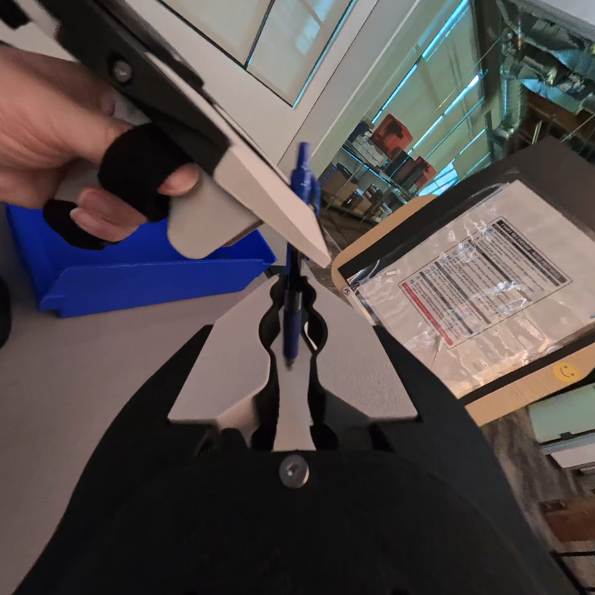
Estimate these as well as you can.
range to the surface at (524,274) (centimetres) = 35
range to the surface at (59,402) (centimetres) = 24
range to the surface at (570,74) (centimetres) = 275
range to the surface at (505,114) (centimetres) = 433
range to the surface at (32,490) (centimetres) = 20
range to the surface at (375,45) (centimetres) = 251
